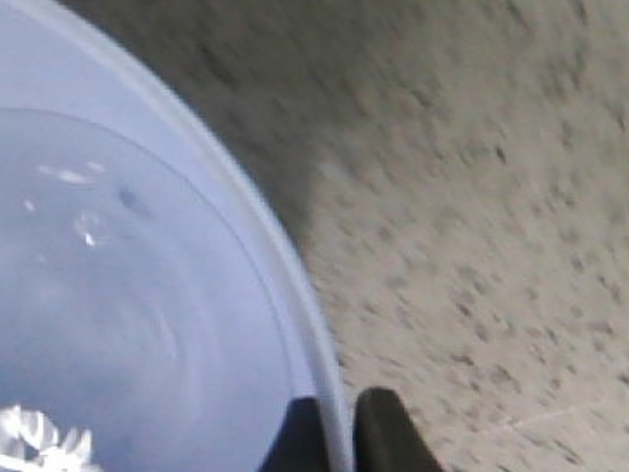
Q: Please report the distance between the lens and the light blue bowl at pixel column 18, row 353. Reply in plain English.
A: The distance between the lens and the light blue bowl at pixel column 18, row 353 is 15.9cm.
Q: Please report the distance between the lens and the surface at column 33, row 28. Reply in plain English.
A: The distance between the lens and the surface at column 33, row 28 is 12.6cm.
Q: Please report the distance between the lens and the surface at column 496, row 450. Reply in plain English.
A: The distance between the lens and the surface at column 496, row 450 is 18.6cm.
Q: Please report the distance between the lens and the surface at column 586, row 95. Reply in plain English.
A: The distance between the lens and the surface at column 586, row 95 is 17.8cm.
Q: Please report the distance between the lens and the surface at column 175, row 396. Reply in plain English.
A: The distance between the lens and the surface at column 175, row 396 is 15.6cm.
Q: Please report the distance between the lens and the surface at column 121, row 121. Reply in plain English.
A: The distance between the lens and the surface at column 121, row 121 is 14.3cm.
